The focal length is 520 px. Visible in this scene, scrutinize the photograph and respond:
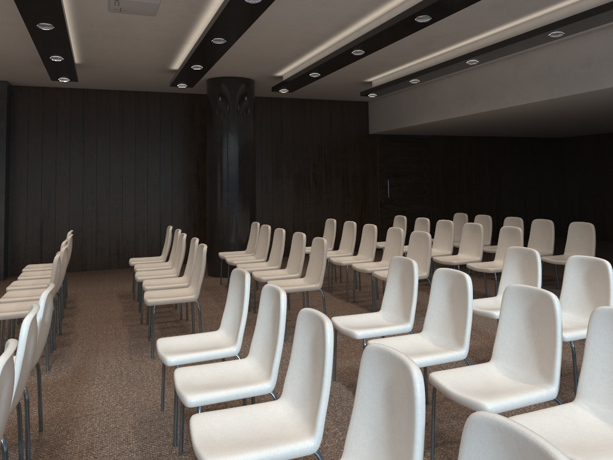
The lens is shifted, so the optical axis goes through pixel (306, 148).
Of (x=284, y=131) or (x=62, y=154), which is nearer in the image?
(x=62, y=154)

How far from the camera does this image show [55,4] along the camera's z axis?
4.23 meters

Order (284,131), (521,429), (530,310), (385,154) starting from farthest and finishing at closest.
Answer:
1. (385,154)
2. (284,131)
3. (530,310)
4. (521,429)

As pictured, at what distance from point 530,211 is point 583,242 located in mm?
6338

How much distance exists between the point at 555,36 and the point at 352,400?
407 cm

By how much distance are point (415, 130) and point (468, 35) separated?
4.55m

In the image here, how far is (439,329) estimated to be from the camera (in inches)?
130

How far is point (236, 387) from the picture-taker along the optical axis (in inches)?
100.0

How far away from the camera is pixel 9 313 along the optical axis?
4111 millimetres

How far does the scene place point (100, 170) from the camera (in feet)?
30.1

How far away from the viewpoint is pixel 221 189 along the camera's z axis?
823 cm

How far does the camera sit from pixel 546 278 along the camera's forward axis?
7.63 meters

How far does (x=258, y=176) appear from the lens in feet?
33.5

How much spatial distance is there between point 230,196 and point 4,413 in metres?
6.46

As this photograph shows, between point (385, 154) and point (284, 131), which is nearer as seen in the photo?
point (284, 131)

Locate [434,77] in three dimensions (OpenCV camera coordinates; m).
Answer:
(1.83, -1.02, 7.51)

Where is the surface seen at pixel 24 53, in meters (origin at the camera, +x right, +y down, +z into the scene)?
(-3.58, -1.22, 6.66)

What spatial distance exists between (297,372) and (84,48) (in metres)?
5.45

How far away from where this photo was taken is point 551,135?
12.2m

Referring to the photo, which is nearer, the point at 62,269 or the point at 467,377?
the point at 467,377

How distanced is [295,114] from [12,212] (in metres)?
5.31

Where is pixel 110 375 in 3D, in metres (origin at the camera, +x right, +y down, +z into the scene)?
(-1.51, 1.74, 4.04)

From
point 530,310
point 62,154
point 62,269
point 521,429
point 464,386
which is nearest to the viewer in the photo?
point 521,429
